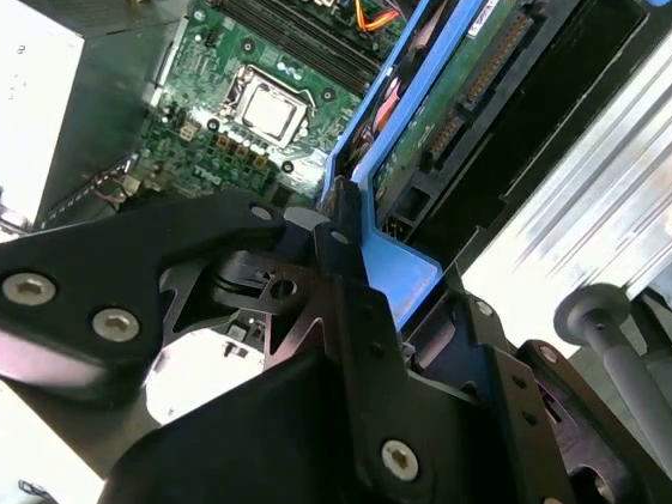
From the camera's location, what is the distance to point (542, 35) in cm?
11.2

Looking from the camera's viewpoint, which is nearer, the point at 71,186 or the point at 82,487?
the point at 82,487

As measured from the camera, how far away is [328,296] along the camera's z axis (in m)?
0.092

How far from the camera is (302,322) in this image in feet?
0.325

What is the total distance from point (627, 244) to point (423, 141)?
44.0cm

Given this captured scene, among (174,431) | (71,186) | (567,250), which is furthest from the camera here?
(567,250)

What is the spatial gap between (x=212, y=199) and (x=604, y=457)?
98 millimetres

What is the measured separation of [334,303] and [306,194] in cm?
36.8

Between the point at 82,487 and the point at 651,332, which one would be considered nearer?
the point at 82,487

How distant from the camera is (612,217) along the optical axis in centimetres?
46.0

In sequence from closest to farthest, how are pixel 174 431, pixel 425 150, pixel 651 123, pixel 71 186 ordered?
1. pixel 174 431
2. pixel 425 150
3. pixel 71 186
4. pixel 651 123

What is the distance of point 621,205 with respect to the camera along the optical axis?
1.489 ft

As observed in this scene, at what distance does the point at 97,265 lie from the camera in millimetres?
76

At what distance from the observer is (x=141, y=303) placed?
0.073 meters

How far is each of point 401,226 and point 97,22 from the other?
0.261 m

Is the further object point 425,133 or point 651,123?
point 651,123

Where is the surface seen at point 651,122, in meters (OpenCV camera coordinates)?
(0.283, -0.116, 0.415)

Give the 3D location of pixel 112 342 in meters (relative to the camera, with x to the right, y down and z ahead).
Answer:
(-0.031, 0.013, 0.066)

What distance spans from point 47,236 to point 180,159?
0.388 m

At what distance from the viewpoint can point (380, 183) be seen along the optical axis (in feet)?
0.495

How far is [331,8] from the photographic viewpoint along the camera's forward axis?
364 mm

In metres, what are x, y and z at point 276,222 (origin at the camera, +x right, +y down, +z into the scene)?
(-0.014, -0.007, 0.110)

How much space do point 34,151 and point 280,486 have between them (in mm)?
310
